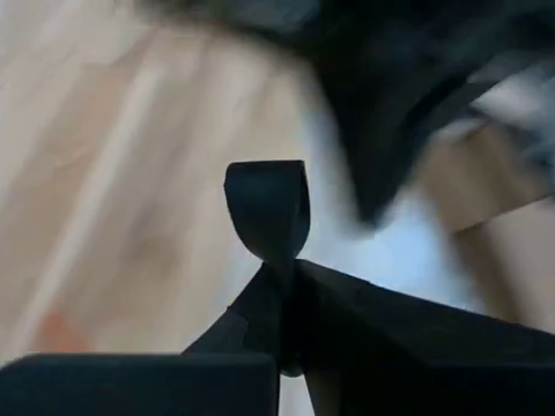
Not the pixel distance, the real one: how far is the surface at (230, 312) from the surface at (177, 90)?
A: 12.0 inches
B: 20.7 inches
A: 12.0 inches

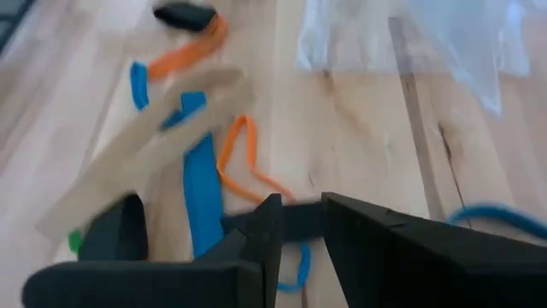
Not the pixel distance, the real one: how far is the surface at (499, 17) from the surface at (297, 268)?
A: 22.1 inches
B: 14.1 inches
C: 9.0 inches
C: 9.0 inches

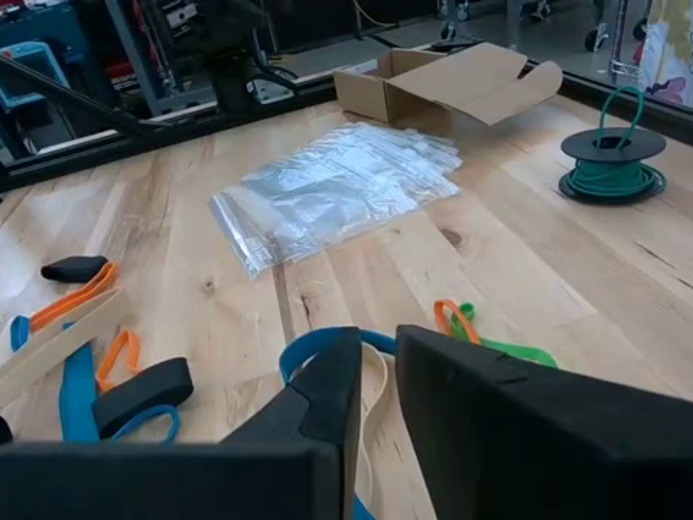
Not the pixel distance, the real one: how far is the surface at (602, 448) from the surface at (103, 38)?
A: 469.3 inches
B: 114.3 inches
C: 293.1 inches
D: 183.0 inches
B: 114.3 inches

